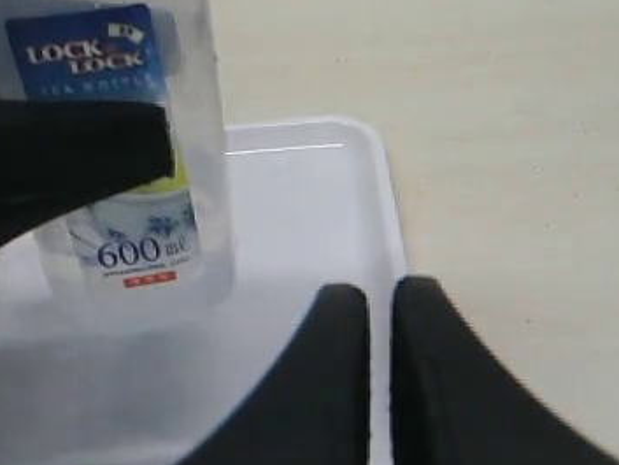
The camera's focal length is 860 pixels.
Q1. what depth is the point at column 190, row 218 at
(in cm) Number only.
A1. 23.6

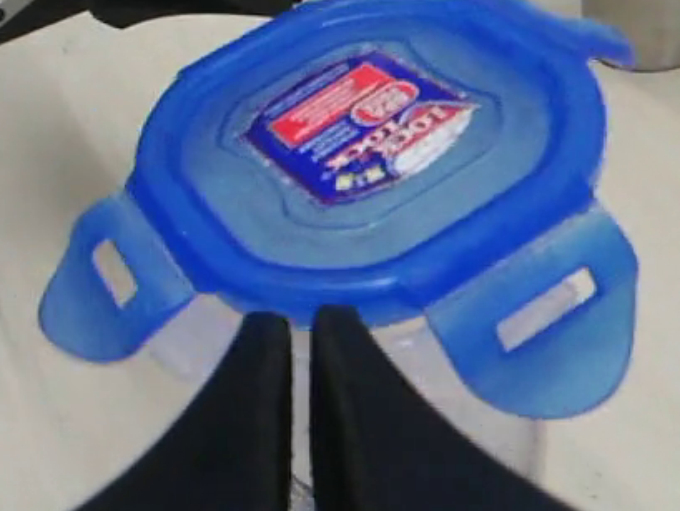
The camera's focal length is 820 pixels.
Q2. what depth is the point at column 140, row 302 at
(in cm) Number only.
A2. 12.0

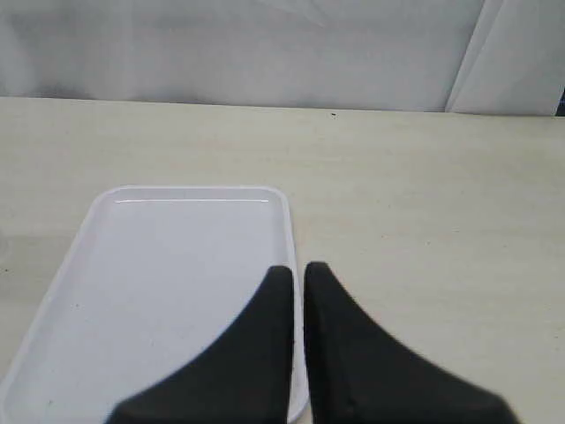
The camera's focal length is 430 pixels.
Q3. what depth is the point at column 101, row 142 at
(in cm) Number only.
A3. 55.6

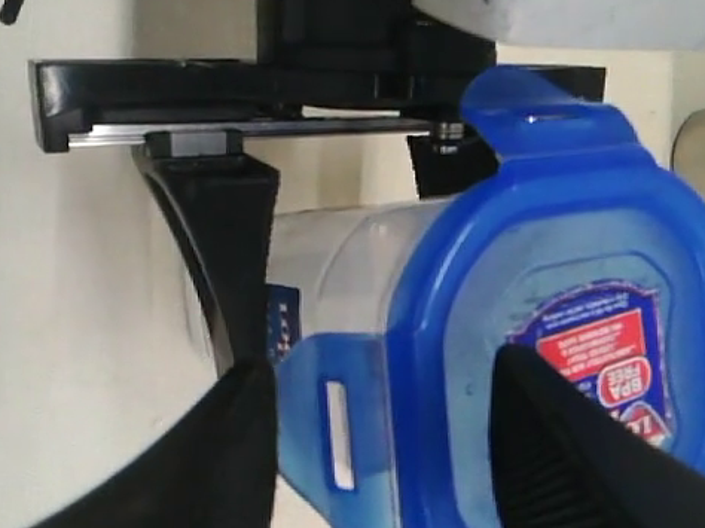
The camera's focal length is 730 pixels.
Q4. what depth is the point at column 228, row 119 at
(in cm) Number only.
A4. 16.1

